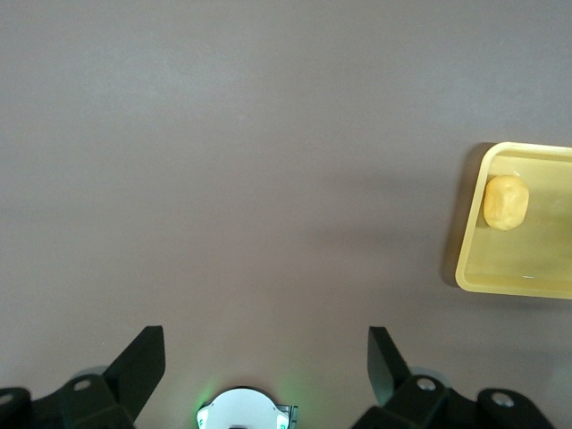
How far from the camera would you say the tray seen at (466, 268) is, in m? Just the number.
0.619
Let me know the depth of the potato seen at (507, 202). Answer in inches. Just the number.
21.6
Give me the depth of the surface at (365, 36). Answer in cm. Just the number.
52.2
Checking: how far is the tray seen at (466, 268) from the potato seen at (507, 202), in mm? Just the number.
139
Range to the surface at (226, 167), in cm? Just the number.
57.8
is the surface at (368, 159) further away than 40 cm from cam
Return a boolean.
true
